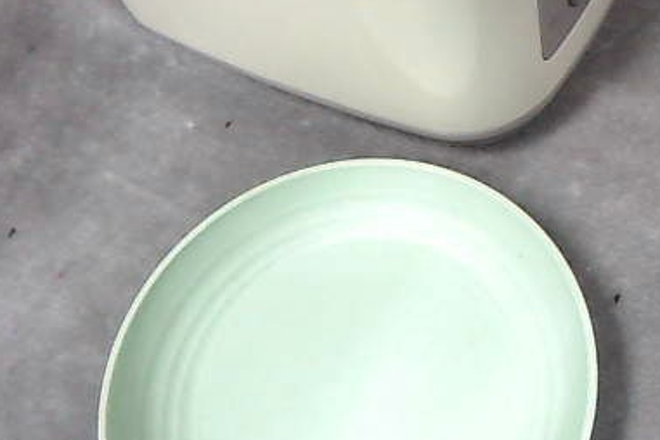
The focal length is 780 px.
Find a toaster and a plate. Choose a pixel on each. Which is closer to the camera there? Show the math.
Toaster: at (442, 25), depth ≈ 28.3 cm
Plate: at (357, 352), depth ≈ 33.3 cm
Depths: 28.3 < 33.3
Closer to the camera: toaster
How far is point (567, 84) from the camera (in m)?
0.371
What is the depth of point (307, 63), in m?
0.344
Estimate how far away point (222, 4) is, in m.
0.342
